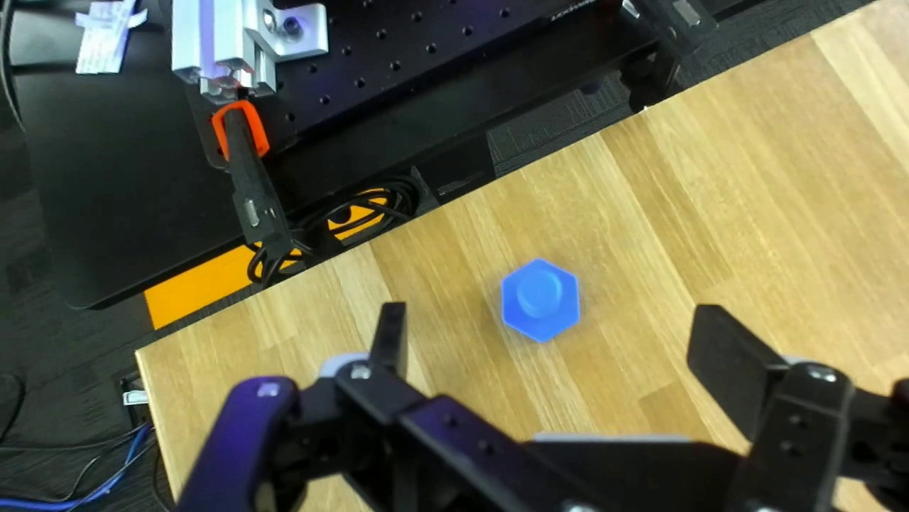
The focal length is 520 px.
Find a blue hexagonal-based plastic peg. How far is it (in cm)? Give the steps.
Position in the image: (541, 301)
Opposite edges: (505, 322), (576, 278)
Span in the image = sqrt((576 - 505)**2 + (322 - 278)**2) = 84 px
Physical span ~ 4.8 cm
Distance = focal length * physical span / span in the image = 520 * 4.8 / 84 = 29.7 cm
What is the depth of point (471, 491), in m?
0.079
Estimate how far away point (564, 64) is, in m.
0.332
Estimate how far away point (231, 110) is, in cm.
33.4
